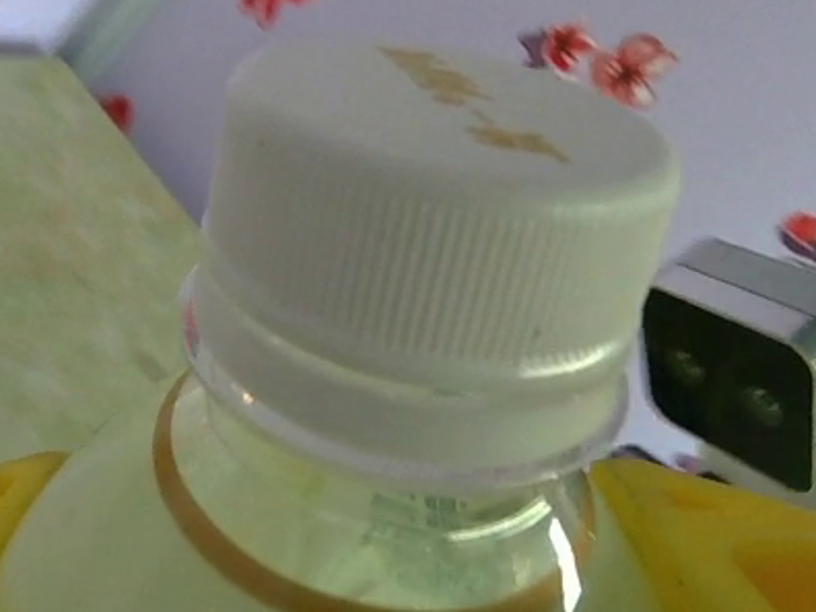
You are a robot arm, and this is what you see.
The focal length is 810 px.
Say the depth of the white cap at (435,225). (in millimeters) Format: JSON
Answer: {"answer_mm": 57}
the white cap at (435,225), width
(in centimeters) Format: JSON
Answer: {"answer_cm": 3.7}
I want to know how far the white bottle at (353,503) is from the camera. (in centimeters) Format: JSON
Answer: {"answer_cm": 6.5}
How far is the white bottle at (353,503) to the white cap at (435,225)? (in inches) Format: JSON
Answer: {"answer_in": 1.0}
